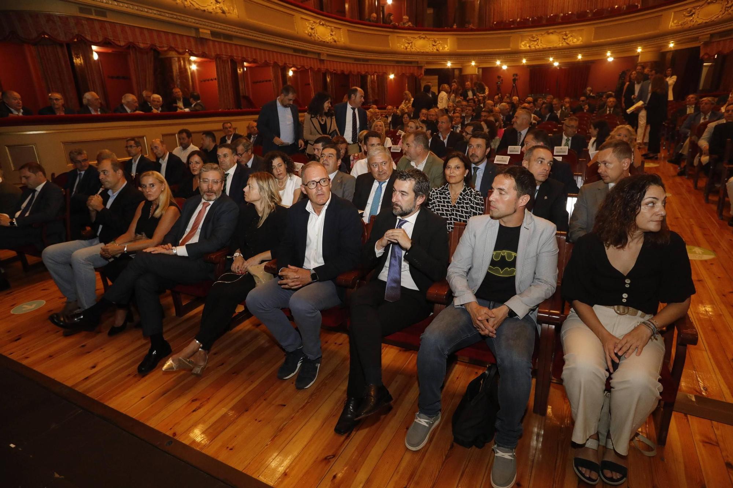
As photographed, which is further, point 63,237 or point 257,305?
point 63,237

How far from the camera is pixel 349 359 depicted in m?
2.41

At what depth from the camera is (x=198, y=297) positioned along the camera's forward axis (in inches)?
118

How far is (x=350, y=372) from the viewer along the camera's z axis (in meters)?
2.06

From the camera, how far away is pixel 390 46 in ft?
50.1

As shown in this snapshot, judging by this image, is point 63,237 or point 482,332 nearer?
point 482,332

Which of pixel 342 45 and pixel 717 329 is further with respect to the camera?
pixel 342 45

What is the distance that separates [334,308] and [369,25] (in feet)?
47.3

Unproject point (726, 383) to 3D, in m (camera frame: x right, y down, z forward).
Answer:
(1.95, 0.76, 2.18)

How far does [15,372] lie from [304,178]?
2.13m

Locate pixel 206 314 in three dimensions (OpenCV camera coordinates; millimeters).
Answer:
(-1016, 448, 2543)

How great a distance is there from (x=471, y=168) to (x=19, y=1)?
24.2ft

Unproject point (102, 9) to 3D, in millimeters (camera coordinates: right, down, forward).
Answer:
(-4431, -3948, 6746)

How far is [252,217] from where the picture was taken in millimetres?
2920

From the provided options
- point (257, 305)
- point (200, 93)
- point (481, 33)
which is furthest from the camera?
point (481, 33)

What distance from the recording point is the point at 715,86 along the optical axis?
38.8 feet

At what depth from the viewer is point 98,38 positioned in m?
6.72

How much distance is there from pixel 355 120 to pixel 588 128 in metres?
5.74

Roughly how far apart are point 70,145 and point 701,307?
23.6 feet

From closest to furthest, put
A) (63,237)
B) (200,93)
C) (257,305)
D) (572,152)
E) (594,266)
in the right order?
(594,266) < (257,305) < (63,237) < (572,152) < (200,93)

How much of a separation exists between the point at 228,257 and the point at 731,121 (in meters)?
6.44

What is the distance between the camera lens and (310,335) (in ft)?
7.75

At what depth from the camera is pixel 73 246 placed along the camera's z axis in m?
3.33
